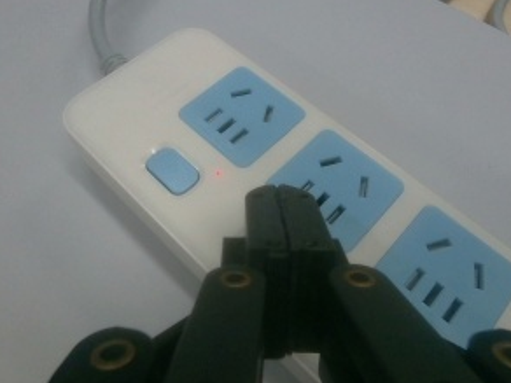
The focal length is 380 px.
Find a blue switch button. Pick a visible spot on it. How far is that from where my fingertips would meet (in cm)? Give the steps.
Where the fingertips would meet: pixel (272, 214), depth ≈ 11.2 cm
Blue switch button: pixel (172, 172), depth ≈ 12.6 cm
Forward = object depth - fingertip depth = 12.6 - 11.2 = 1.4 cm
Right of the fingertips ≈ -3.2 cm
Down from the fingertips ≈ -1.3 cm
Distance = √(forward² + right² + down²) = √(1.4² + (-3.2)² + (-1.3)²) = 3.7 cm
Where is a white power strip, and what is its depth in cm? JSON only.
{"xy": [349, 182], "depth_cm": 12.5}
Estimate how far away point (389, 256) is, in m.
0.114
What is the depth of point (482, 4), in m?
0.249
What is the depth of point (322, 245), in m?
0.077
